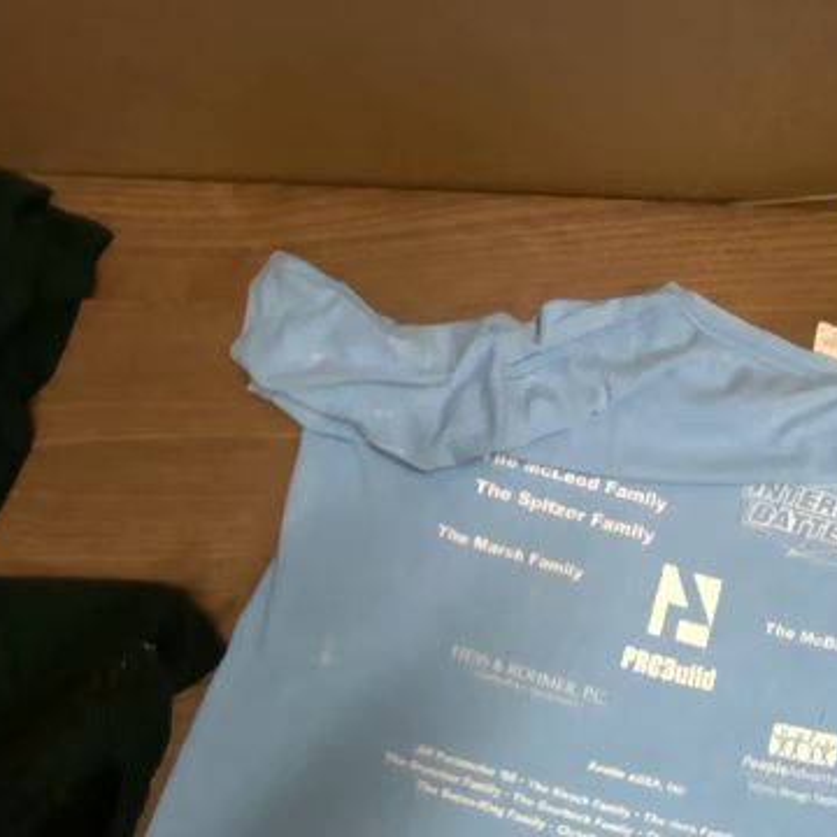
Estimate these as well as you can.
> What distance along the pointing axis separates the jaws from the T-shirt at <647, 519> (metres)?
0.312
> Is the T-shirt at <647, 519> leftwards compared to the claw? Yes or no?
No
